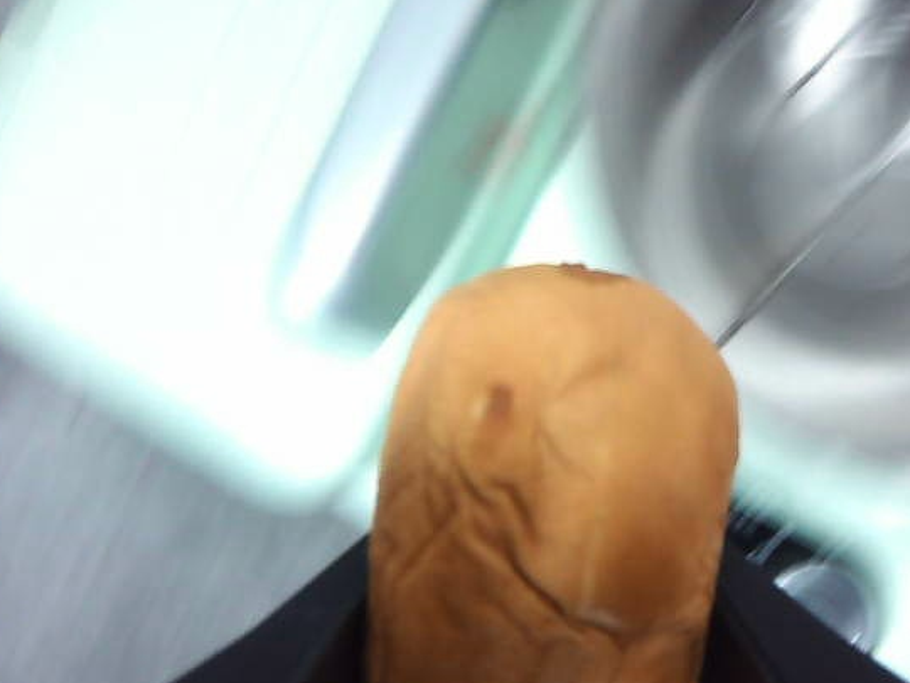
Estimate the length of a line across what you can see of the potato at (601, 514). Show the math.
Physical size ~ 4.3 cm
Endpoints: (375, 511), (727, 517)
Apparent size = sqrt((727 - 375)**2 + (517 - 511)**2) = 352 px
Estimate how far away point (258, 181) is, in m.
0.23
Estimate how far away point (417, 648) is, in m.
0.09
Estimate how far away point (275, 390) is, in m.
0.23
